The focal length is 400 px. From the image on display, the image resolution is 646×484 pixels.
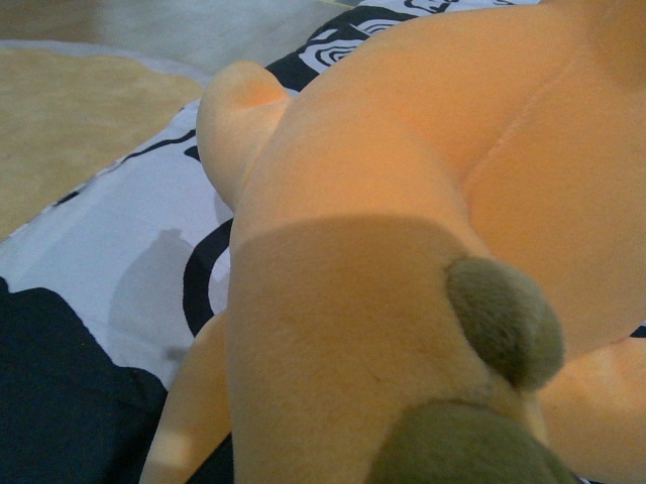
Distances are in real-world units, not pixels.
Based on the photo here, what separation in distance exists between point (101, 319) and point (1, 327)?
0.111ft

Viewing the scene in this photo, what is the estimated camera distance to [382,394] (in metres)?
0.064

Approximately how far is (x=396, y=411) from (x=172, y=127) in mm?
253

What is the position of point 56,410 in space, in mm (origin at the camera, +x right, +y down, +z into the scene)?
(-88, 54, 131)

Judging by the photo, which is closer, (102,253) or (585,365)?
(585,365)

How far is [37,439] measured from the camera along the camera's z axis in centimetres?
12.6

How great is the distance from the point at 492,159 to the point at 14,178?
4.109ft

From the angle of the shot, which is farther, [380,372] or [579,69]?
[579,69]

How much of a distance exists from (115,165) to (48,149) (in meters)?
1.142

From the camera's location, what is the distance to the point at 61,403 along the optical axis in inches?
5.19

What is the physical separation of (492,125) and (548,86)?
0.016m

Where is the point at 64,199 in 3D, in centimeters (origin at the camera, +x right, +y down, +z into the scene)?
(-13.2, -2.4, 20.4)

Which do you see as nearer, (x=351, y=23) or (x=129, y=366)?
(x=129, y=366)

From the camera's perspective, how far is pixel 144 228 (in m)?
0.186

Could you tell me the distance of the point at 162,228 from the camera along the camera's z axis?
18.7cm

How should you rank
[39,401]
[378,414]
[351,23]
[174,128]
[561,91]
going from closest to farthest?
[378,414] < [561,91] < [39,401] < [174,128] < [351,23]

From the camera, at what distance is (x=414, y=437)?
0.201 feet

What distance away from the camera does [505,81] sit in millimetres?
90

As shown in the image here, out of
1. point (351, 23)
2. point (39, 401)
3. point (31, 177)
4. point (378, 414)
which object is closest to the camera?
point (378, 414)

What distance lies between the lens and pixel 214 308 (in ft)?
0.534

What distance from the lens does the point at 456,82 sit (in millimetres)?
90

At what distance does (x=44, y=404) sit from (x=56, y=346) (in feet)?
0.066

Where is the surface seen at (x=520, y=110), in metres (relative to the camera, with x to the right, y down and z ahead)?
(0.044, -0.031, 0.089)
